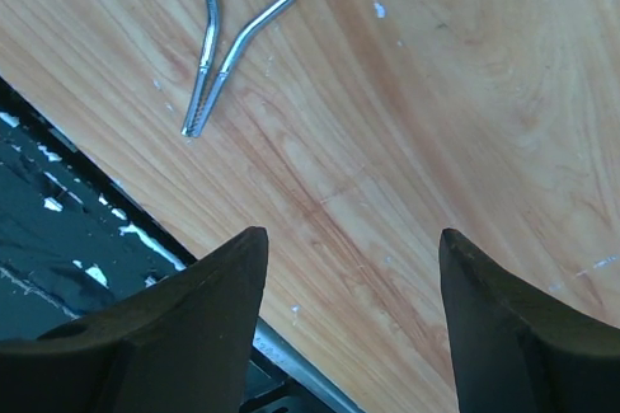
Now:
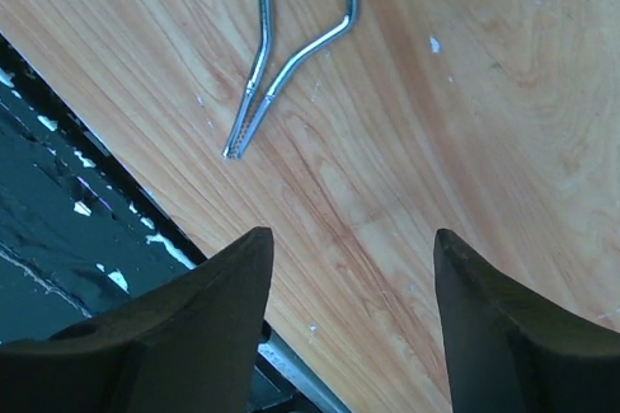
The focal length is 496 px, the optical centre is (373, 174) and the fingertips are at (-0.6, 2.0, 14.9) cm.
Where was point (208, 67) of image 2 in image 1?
[161, 50]
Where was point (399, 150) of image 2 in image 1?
[358, 119]
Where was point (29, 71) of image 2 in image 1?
out of view
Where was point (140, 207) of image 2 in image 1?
[110, 199]
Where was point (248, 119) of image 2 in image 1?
[204, 97]
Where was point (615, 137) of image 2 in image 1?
[568, 89]
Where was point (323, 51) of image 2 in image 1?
[271, 24]
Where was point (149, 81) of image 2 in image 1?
[104, 69]
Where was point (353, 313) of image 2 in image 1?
[334, 290]
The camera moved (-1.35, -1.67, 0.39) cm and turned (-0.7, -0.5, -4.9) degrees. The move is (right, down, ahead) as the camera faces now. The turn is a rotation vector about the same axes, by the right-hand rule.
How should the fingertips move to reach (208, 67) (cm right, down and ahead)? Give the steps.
Same point in image 1: (161, 50)
Lens distortion: small
With the camera's turn undone = (161, 50) rotated by (0.7, 0.5, 4.9) degrees = (177, 27)
Parallax in y = 27 − 67 = -40 px
Pixels from centre = 27 − 174 = -147 px
Depth = (focal length × move down − pixels from centre × move ahead) ÷ parallax = (496 × (-1.67) − (-147) × 0.39) ÷ (-40) = (-828.32 − (-57.33)) ÷ (-40) = -770.99 ÷ (-40) = 19.3 cm
Right of the camera = (x − centre x) × depth ÷ focal length = (208 − 373) × 19.3 ÷ 496 = -6.4 cm
Down from the camera = (y − centre y) × depth ÷ focal length = (67 − 174) × 19.3 ÷ 496 = -4.2 cm
Offset = (right, down, depth) − fingertips = (-6.4, -4.2, 19.3) − (-0.6, 2.0, 14.9) = (-5.8, -6.2, 4.4) cm
If I closed now, would that point be between the fingertips? no
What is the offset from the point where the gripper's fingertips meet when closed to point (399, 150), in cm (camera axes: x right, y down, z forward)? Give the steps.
Same point in image 1: (358, 119)
Lens distortion: small
With the camera's turn undone = (358, 119) rotated by (0.7, 0.5, 4.9) degrees = (367, 112)
Parallax in y = 112 − 150 = -38 px
Pixels from centre = 112 − 174 = -62 px
Depth = (focal length × move down − pixels from centre × move ahead) ÷ parallax = (496 × (-1.67) − (-62) × 0.39) ÷ (-38) = (-828.32 − (-24.18)) ÷ (-38) = -804.14 ÷ (-38) = 21.2 cm
Right of the camera = (x − centre x) × depth ÷ focal length = (399 − 373) × 21.2 ÷ 496 = 1.1 cm
Down from the camera = (y − centre y) × depth ÷ focal length = (150 − 174) × 21.2 ÷ 496 = -1.0 cm
Offset = (right, down, depth) − fingertips = (1.1, -1.0, 21.2) − (-0.6, 2.0, 14.9) = (1.7, -3.0, 6.3) cm
If I closed now, would that point be between the fingertips? no
